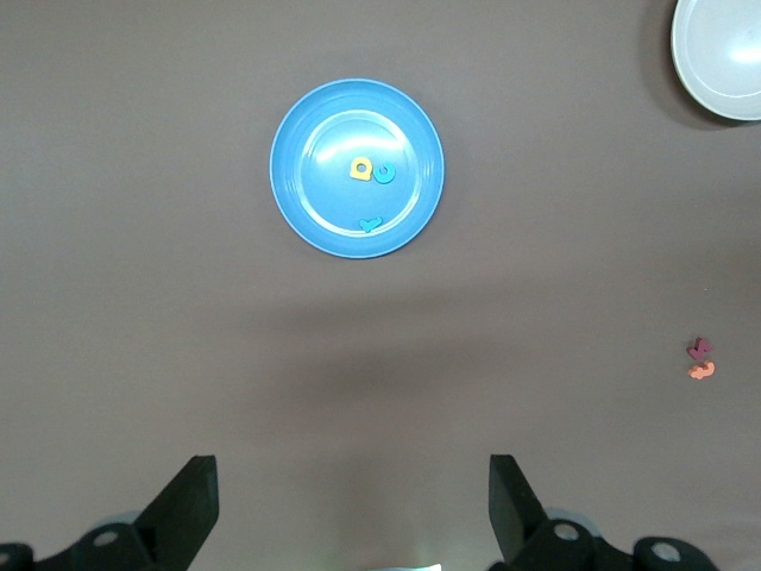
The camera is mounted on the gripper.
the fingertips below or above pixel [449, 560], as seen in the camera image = above
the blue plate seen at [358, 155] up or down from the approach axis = up
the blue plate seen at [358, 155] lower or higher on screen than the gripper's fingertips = higher
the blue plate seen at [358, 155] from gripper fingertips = 42.8 centimeters
